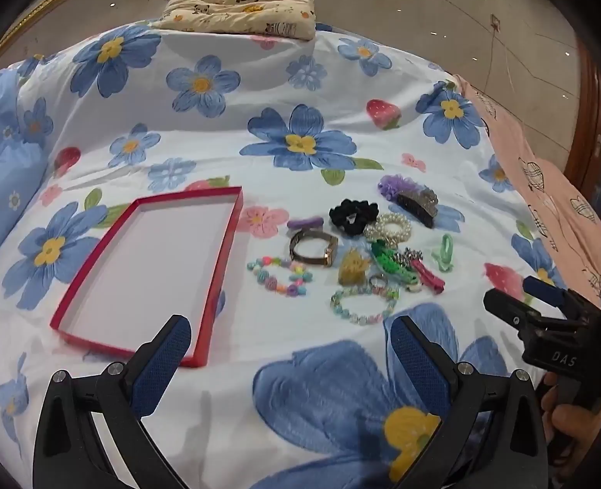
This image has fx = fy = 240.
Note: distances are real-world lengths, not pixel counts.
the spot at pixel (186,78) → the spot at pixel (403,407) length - 664 millimetres
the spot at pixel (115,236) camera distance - 286 millimetres
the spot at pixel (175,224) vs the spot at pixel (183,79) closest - The spot at pixel (175,224)
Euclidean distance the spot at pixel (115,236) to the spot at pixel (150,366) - 325 millimetres
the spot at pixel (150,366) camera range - 64 millimetres
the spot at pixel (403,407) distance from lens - 136 millimetres
